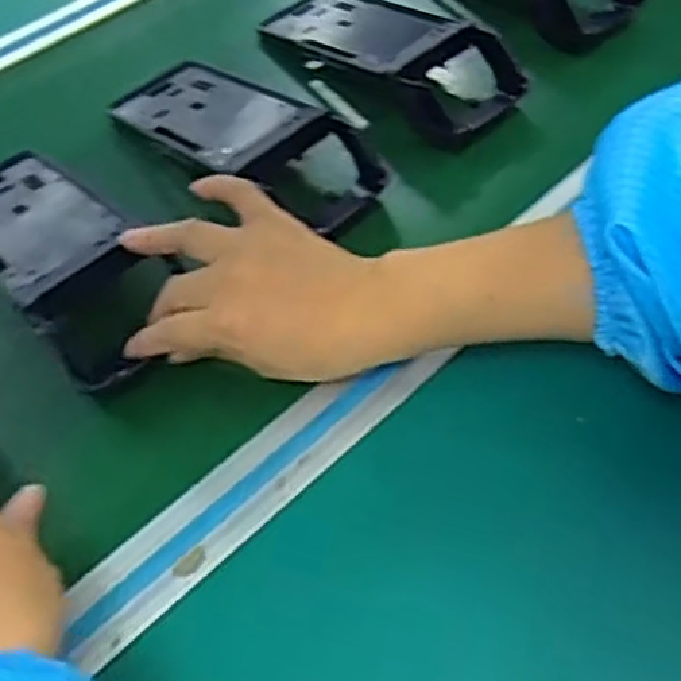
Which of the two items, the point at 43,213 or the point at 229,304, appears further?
the point at 43,213

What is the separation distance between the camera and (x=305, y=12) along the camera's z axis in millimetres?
701

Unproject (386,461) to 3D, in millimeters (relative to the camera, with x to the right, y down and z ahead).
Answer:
(23, 56, 474)

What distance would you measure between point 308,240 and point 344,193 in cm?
11.8

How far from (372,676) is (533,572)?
8.4 cm

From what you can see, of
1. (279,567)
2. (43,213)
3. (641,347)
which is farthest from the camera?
(43,213)

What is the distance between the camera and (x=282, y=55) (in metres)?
0.667

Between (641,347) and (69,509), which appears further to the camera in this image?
(69,509)

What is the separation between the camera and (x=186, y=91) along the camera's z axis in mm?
651

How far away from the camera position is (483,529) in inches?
18.05

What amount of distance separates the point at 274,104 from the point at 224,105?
41mm

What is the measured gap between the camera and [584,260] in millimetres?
421

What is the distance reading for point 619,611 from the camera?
0.425 m

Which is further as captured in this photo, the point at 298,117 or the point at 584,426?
the point at 298,117

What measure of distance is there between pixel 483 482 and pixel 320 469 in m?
0.080

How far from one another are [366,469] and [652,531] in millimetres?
136

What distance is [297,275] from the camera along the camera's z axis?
1.532 ft

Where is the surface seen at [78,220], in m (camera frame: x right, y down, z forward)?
(-0.159, -0.075, 0.565)

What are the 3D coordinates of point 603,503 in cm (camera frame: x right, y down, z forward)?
(12.4, 7.3, 45.1)

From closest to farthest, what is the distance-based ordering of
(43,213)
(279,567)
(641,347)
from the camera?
(641,347), (279,567), (43,213)

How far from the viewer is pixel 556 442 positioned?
468 millimetres

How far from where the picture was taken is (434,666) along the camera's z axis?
42.6cm

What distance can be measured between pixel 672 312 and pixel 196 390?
0.245 meters
